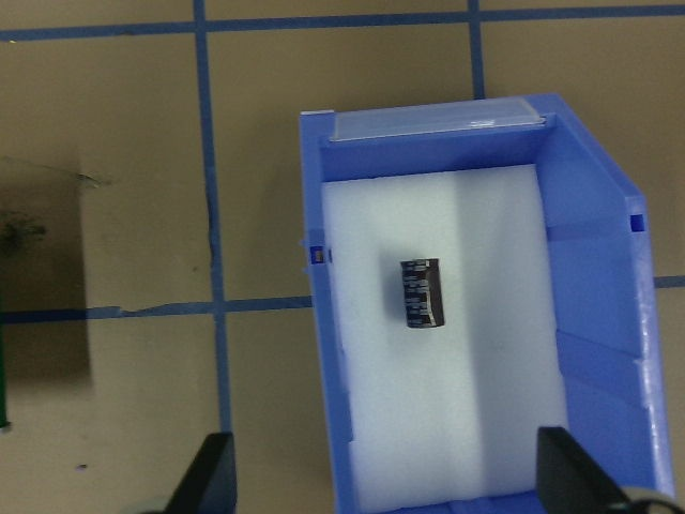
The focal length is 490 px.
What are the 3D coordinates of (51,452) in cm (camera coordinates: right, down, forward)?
(-25.0, 16.8, 41.5)

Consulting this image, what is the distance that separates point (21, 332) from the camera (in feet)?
1.35

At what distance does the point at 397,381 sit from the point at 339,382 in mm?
126

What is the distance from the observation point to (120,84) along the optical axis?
41.9 centimetres

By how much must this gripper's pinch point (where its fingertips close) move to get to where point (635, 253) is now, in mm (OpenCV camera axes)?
(169, -60, 151)

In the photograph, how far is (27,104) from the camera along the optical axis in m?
0.42

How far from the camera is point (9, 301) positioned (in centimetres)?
41.3

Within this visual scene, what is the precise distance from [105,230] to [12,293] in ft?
0.31

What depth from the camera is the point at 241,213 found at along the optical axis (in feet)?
1.38

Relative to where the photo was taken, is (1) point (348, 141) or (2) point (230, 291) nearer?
(1) point (348, 141)

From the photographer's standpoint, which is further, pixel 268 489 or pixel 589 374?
pixel 268 489

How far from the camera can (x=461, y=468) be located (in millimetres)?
417

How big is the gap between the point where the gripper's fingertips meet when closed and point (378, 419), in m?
0.27

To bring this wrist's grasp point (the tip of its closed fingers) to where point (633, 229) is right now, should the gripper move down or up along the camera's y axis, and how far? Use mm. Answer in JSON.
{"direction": "up", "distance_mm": 75}

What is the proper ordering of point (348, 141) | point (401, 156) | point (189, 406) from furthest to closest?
1. point (189, 406)
2. point (401, 156)
3. point (348, 141)

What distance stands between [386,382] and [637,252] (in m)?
0.21

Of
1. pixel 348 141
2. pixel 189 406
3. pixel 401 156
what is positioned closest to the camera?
pixel 348 141

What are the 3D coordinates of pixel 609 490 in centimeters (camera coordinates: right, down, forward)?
(5.9, 5.3, 11.1)

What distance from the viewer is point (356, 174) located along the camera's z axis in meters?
0.41

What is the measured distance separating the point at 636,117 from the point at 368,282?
276 millimetres

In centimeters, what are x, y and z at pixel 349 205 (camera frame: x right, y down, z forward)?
(0.0, -4.1, 41.8)

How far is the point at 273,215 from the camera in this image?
0.42m

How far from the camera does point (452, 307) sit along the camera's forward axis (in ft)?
1.38

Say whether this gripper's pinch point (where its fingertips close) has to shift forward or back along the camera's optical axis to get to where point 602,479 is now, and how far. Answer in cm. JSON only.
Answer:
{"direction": "back", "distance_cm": 4.6}

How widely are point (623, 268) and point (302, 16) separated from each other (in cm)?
32.2

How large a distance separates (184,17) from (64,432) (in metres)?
0.36

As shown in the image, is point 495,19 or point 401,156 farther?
point 495,19
